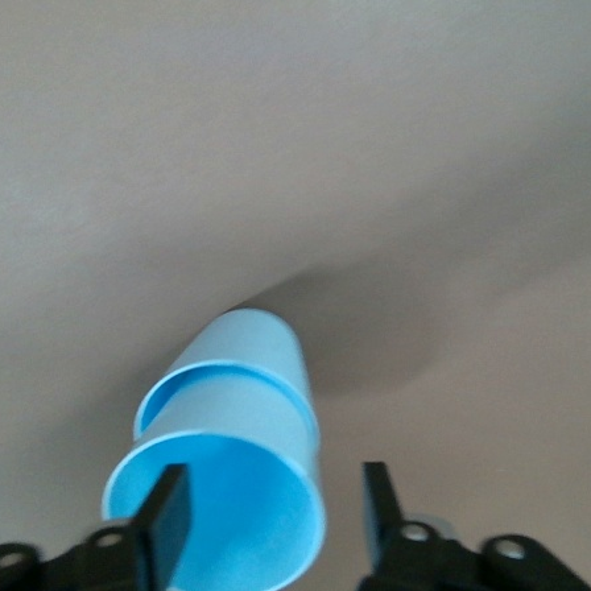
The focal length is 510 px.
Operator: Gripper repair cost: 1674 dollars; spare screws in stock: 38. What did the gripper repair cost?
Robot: The gripper repair cost 1674 dollars.
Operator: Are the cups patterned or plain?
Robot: Plain, with no pattern
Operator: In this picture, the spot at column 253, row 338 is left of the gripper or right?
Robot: left
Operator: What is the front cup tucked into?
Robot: Another blue cup
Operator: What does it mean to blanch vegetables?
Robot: Boil briefly, then chill in ice water
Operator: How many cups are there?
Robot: Two
